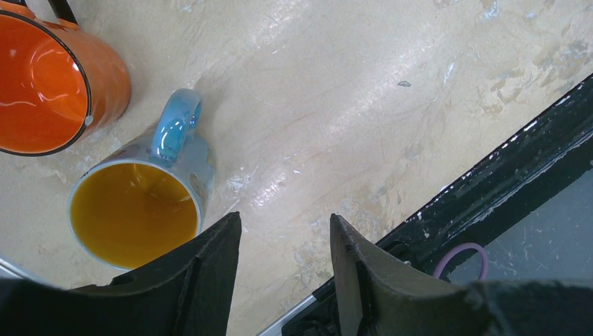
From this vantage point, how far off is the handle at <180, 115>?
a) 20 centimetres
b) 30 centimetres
a

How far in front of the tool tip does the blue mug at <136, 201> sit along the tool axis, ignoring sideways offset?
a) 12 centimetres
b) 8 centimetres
b

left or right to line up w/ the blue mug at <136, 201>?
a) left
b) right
a

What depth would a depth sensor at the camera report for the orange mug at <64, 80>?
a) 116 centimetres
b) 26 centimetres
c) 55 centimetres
b

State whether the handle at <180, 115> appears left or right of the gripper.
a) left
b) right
a

